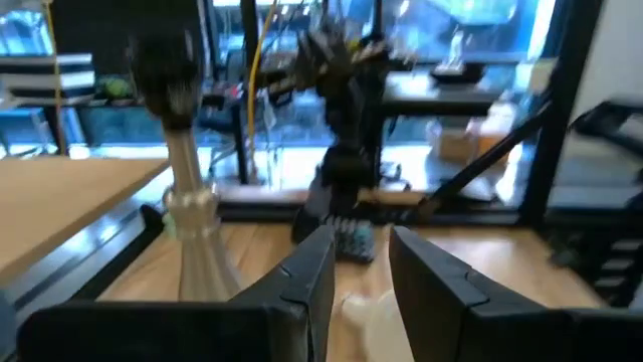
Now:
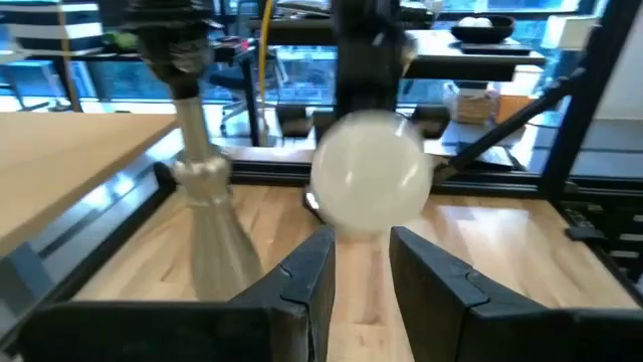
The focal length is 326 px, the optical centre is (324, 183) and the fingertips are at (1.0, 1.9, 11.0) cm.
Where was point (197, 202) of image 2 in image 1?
[186, 235]
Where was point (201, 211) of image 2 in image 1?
[190, 243]
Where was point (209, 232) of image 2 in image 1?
[198, 263]
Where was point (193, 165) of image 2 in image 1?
[182, 198]
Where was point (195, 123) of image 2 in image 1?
[187, 154]
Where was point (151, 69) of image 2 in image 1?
[145, 106]
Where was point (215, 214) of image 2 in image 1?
[204, 246]
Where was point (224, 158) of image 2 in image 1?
[213, 194]
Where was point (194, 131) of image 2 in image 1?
[186, 162]
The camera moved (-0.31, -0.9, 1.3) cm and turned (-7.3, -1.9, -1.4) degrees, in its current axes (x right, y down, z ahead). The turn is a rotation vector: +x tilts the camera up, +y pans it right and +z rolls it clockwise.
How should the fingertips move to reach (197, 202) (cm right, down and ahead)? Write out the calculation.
Same point in image 1: (186, 235)
Lens distortion: small
Corrected for the turn = (186, 235) rotated by (7.3, 1.9, 1.4) degrees = (199, 189)
Shift in y = 189 - 202 = -13 px
Pixels from centre = 189 - 183 = 6 px
Depth = (focal length · move down - pixels from centre · move ahead) / shift = (326 · (-0.9) - 6 · 1.3) / (-13) = (-293.4 - 7.8) / (-13) = -301.2 / (-13) = 23.2 cm
Right of the camera = (x - centre x) · depth / focal length = (197 - 324) · 23.2 / 326 = -9.0 cm
Down from the camera = (y - centre y) · depth / focal length = (202 - 183) · 23.2 / 326 = 1.4 cm
From the fingertips = (right, down, depth) - fingertips = (-9.0, 1.4, 23.2) - (1.0, 1.9, 11.0) = (-10.0, -0.5, 12.2) cm
Between the fingers? no
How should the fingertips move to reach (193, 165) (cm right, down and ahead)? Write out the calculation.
Same point in image 1: (182, 198)
Lens distortion: small, but the shift is too small to rely on once the turn is undone
Depth ≈ 21.3 cm
Right of the camera = (x - centre x) · depth / focal length = (193 - 324) · 21.3 / 326 = -8.6 cm
Down from the camera = (y - centre y) · depth / focal length = (165 - 183) · 21.3 / 326 = -1.2 cm
From the fingertips = (right, down, depth) - fingertips = (-8.6, -1.2, 21.3) - (1.0, 1.9, 11.0) = (-9.6, -3.1, 10.3) cm
Between the fingers? no
